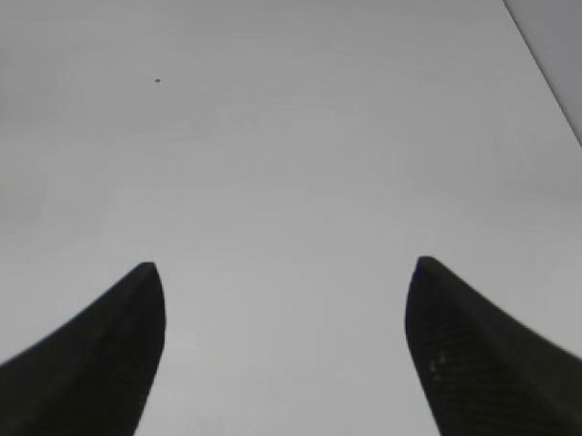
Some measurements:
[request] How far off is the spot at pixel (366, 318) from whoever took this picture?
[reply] It's about 33.1 cm away.
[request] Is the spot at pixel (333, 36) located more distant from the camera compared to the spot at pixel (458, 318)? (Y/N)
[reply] Y.
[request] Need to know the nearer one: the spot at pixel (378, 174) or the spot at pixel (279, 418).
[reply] Looks like the spot at pixel (279, 418).
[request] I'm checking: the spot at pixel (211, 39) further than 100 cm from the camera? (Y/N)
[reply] N.
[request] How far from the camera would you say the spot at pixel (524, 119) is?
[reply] Somewhere near 43.9 cm.
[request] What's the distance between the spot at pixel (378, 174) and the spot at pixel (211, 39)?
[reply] About 24.4 cm, straight-line.
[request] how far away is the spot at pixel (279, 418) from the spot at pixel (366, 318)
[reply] Somewhere around 8.7 cm.
